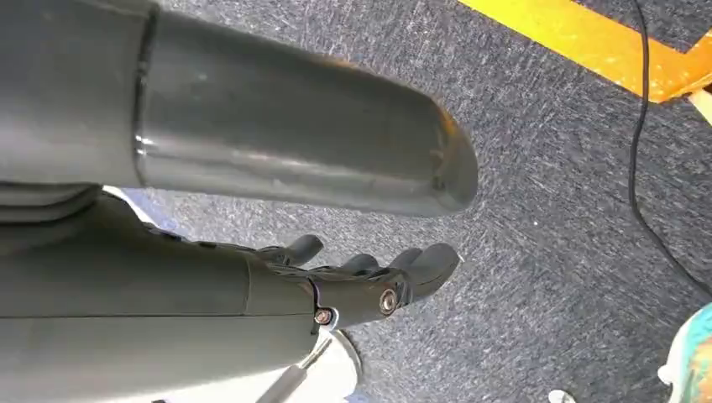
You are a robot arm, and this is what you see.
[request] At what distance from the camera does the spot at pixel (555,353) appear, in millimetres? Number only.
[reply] 697
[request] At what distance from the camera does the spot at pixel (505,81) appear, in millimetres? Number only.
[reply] 549
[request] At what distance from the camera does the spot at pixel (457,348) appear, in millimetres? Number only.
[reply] 831
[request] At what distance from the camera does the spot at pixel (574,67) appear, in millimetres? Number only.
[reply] 496
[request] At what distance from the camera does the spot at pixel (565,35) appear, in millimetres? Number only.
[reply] 487
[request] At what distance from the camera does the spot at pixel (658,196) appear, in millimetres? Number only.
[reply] 504
